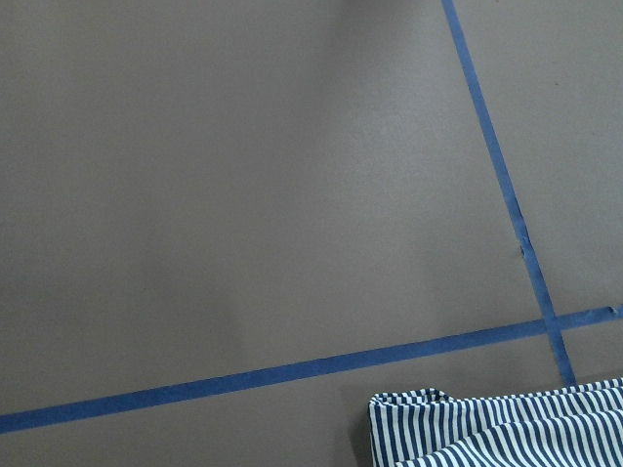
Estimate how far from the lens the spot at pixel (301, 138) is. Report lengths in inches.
13.0 inches.
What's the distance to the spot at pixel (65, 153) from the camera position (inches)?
12.1 inches.
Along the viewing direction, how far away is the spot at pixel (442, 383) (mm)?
291 millimeters.
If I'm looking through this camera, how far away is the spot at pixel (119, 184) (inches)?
12.1 inches.
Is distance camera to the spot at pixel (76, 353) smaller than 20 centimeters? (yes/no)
No.
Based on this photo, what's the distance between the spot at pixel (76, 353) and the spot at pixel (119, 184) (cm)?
11.1 centimeters.
